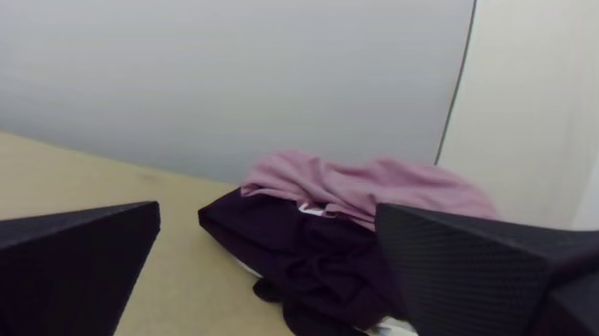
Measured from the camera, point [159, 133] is 574mm away.
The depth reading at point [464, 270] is 66mm.
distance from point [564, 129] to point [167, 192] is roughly 783mm
